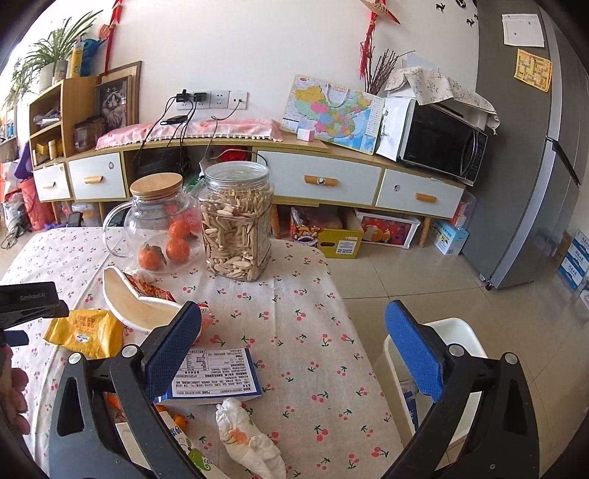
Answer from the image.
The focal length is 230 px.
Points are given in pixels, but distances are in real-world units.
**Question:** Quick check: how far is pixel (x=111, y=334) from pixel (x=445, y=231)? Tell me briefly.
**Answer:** Just about 136.9 centimeters.

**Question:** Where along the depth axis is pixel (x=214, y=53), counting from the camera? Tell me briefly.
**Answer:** Depth: 71.0 centimeters.

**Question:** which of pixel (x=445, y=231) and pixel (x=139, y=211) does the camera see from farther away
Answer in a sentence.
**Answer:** Pixel (x=445, y=231) is further.

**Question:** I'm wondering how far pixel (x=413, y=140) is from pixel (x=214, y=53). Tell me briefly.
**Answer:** Best guess: 92.9 centimeters.

